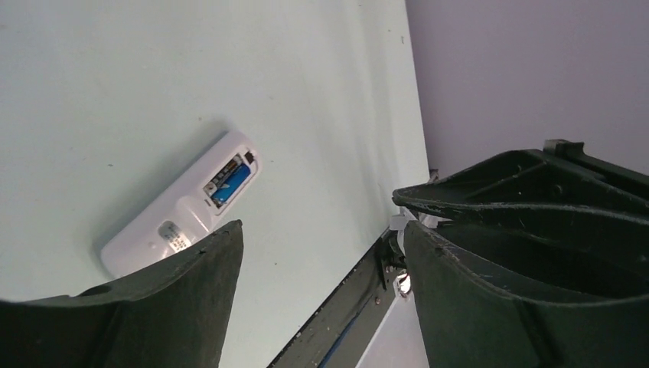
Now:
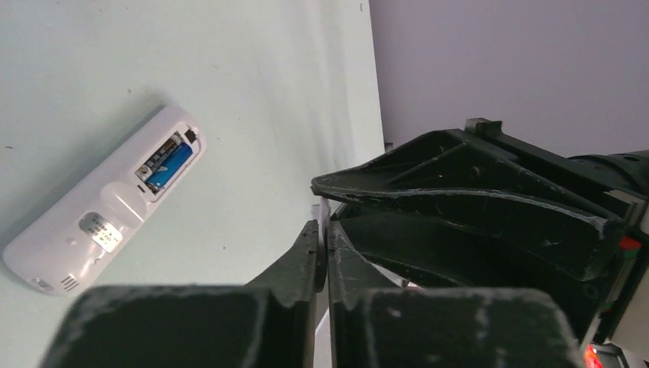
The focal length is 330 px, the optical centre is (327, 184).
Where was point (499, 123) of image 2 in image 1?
moved
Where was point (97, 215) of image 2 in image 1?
[172, 224]
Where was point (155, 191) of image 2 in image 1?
[219, 205]
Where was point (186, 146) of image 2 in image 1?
[245, 166]
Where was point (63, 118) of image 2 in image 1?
[149, 141]
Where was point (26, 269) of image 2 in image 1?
[116, 267]
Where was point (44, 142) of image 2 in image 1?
[134, 161]
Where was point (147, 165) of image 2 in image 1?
[213, 182]
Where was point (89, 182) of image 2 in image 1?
[166, 195]
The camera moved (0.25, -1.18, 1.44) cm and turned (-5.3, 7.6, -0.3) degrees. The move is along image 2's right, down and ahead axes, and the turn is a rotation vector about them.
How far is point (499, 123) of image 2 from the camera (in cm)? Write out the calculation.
Same point in image 1: it moved, so can't triangulate
Depth by eye ≈ 17.8 cm
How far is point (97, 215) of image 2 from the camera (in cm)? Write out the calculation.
Same point in image 1: (172, 224)
Lens distortion: small
With the camera's turn undone = (172, 224) rotated by (5.3, -7.6, 0.3) degrees = (116, 194)
Shift in y = 194 − 215 = -21 px
Pixels from centre = 194 − 184 = 10 px
Depth = (focal length × move down − pixels from centre × move ahead) ÷ shift = (330 × (-1.18) − 10 × 1.44) ÷ (-21) = (-389.4 − 14.4) ÷ (-21) = -403.8 ÷ (-21) = 19.2 cm
